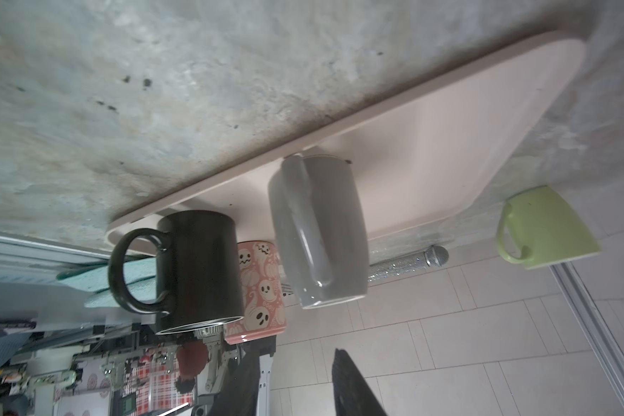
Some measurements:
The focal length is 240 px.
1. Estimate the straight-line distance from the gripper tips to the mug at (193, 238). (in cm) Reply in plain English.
Straight-line range from the fingertips to the mug at (193, 238): 16.1 cm.
